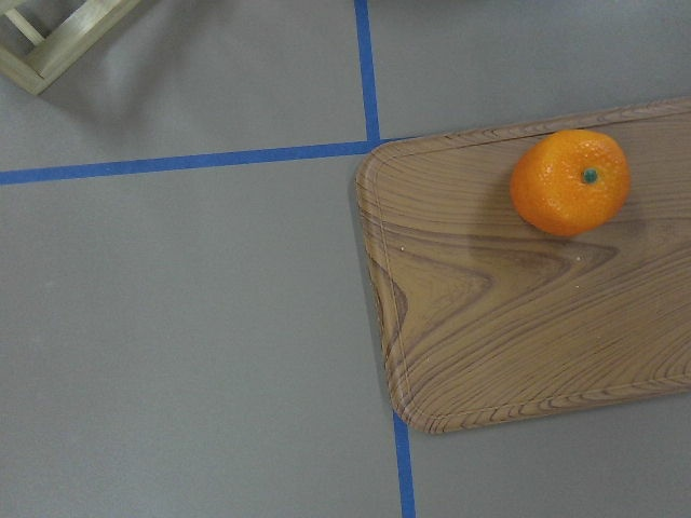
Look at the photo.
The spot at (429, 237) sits 372 mm from the camera.
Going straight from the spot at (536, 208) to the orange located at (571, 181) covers 27 mm.
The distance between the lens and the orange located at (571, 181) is 324 mm.
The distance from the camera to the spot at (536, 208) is 337 mm.
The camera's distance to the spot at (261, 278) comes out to 379 mm.
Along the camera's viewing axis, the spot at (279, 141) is 386 mm out.
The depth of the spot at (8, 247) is 379 mm.
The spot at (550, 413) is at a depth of 365 mm.
